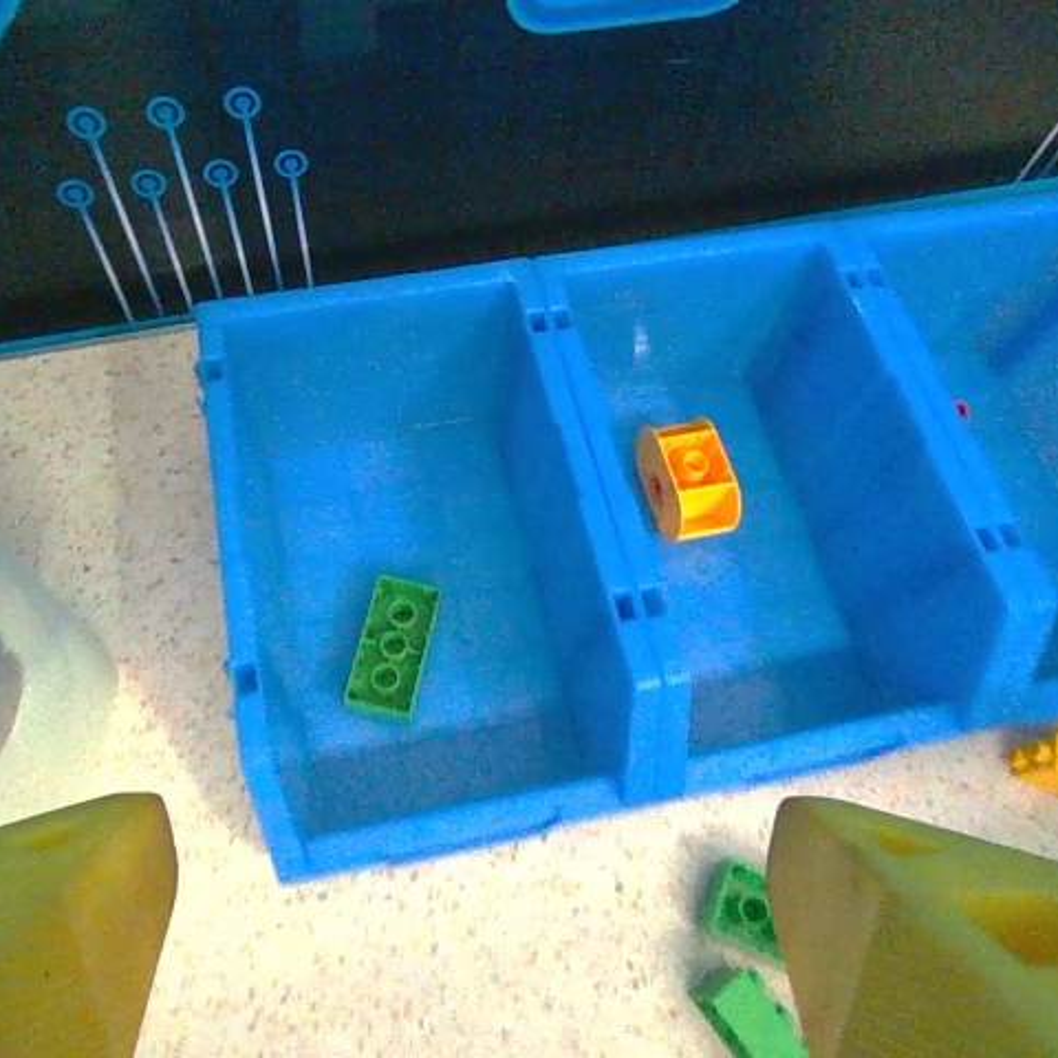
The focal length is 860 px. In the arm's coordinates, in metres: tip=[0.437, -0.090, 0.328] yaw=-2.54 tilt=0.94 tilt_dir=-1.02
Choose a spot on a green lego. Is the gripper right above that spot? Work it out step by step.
Green lego: pixel (743, 1012)
Spot straight below the gripper: (418, 932)
Error right in the image ≈ 0.130 m
Error up in the image ≈ -0.028 m
Image right, in the arm's axes = (cos(yaw), sin(yaw)) = (cos(-2.54), sin(-2.54)) = (-0.824, -0.566)
Image up, in the arm's axes = (-sin(yaw), cos(yaw)) = (0.566, -0.824)
Move = error right * image right + error up * image up = 0.130 * (-0.824, -0.566) + (-0.028) * (0.566, -0.824) = (-0.123, -0.051) m
New position = tip + move = (0.437, -0.090) + (-0.123, -0.051) = (0.314, -0.141) m
Distance to move = sqrt((-0.123)^2 + (-0.051)^2) = 0.133 m
Lined up (within 0.02 m)? 0.133 >= 0.02, so no
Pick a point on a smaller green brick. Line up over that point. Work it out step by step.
Smaller green brick: pixel (384, 677)
Spot straight below the gripper: (418, 932)
Error right in the image ≈ -0.019 m
Error up in the image ≈ 0.110 m
Image right, in the arm's axes = (cos(yaw), sin(yaw)) = (cos(-2.54), sin(-2.54)) = (-0.824, -0.566)
Image up, in the arm's axes = (-sin(yaw), cos(yaw)) = (0.566, -0.824)
Move = error right * image right + error up * image up = -0.019 * (-0.824, -0.566) + 0.110 * (0.566, -0.824) = (0.078, -0.080) m
New position = tip + move = (0.437, -0.090) + (0.078, -0.080) = (0.515, -0.170) m
Distance to move = sqrt(0.078^2 + (-0.080)^2) = 0.112 m
Lined up before the move (within 0.02 m)? 0.112 >= 0.02, so no
